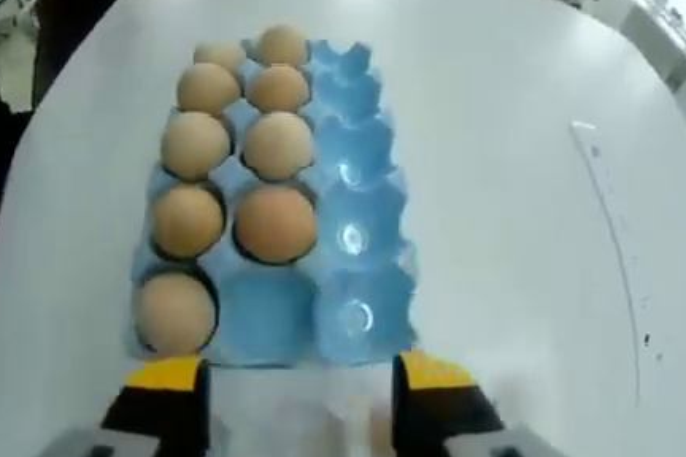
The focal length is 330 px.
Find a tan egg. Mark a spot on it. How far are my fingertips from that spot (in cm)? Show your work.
Where the fingertips would meet: at (328, 337), depth ≈ 12.8 cm
Tan egg: at (189, 215), depth ≈ 15.0 cm
Forward = object depth - fingertip depth = 15.0 - 12.8 = 2.2 cm
Right of the fingertips ≈ -6.3 cm
Down from the fingertips ≈ -4.9 cm
Straight-line distance = √(forward² + right² + down²) = √(2.2² + (-6.3)² + (-4.9)²) = 8.3 cm
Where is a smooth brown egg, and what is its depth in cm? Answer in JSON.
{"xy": [281, 88], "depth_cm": 19.6}
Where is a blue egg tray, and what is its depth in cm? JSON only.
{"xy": [334, 307], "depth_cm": 15.3}
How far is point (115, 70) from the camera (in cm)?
28.6
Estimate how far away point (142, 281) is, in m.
0.15
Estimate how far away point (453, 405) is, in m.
0.07
